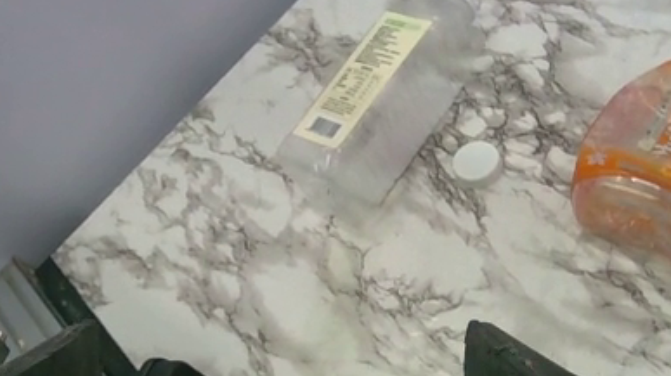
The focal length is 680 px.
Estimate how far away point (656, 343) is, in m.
0.450
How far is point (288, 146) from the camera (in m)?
0.562
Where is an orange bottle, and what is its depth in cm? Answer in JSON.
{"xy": [649, 191], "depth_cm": 43.3}
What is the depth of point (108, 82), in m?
0.723
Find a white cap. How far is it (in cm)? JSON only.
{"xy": [479, 165], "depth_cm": 56.1}
